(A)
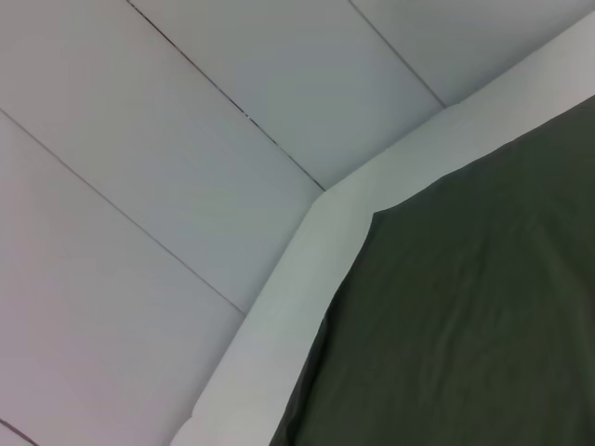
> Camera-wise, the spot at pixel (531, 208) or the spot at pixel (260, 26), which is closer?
spot at pixel (531, 208)
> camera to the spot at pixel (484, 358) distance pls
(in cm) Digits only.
46.7
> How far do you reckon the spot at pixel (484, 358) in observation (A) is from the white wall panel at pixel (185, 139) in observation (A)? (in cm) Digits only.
85.3
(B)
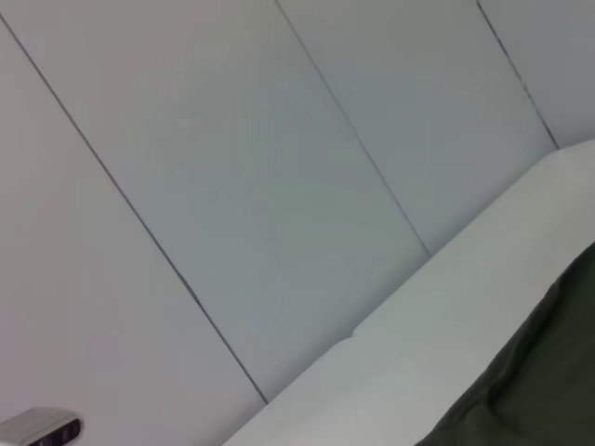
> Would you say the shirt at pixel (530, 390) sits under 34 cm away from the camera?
No.
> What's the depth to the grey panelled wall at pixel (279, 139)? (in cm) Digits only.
91.1
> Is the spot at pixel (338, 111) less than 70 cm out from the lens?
No.
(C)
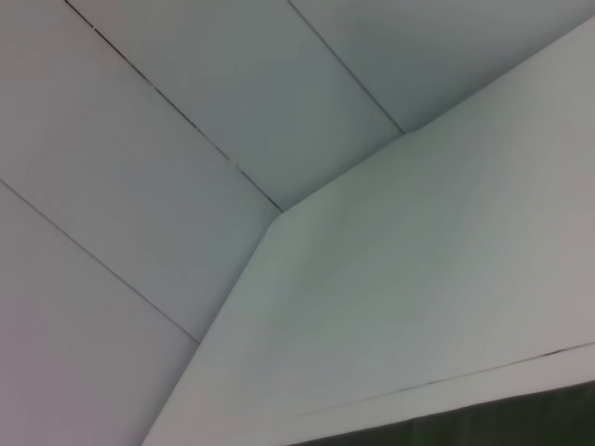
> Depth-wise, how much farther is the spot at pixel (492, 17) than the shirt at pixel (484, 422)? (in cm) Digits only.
41.9
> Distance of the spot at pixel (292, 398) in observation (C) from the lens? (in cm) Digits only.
64.8
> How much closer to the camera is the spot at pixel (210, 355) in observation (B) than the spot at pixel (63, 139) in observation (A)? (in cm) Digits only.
18.0
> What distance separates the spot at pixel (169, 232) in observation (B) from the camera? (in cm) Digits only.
82.9
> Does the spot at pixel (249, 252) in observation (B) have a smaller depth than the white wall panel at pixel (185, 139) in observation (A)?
Yes.
